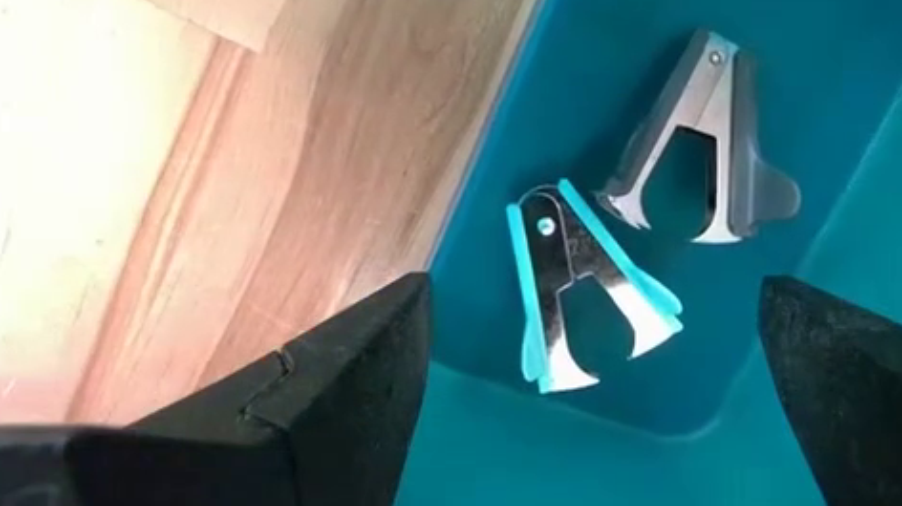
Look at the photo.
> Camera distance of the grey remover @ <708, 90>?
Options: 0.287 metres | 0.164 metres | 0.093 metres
0.164 metres
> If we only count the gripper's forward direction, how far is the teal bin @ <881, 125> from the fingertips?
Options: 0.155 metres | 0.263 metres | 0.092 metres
0.092 metres
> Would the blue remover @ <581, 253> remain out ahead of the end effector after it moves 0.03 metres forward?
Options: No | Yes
Yes
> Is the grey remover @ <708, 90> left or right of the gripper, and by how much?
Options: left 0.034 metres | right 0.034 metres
right 0.034 metres
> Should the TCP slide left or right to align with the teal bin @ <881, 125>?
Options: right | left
right
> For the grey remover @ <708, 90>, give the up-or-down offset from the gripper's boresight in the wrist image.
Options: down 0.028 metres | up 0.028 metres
up 0.028 metres
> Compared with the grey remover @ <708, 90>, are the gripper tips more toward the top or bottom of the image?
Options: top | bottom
bottom
